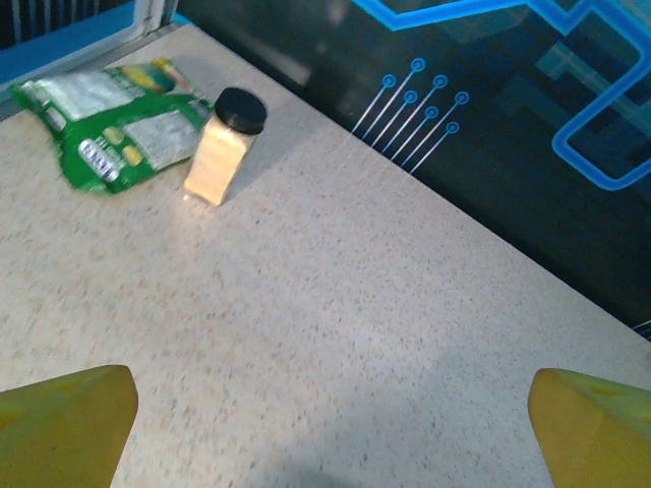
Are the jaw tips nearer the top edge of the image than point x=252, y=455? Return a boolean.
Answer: true
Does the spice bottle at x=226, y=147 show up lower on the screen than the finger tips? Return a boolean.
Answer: false
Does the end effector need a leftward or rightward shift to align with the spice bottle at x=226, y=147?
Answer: left
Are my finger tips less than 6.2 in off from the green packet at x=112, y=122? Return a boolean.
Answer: false
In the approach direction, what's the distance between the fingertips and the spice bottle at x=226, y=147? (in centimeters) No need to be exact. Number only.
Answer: 26
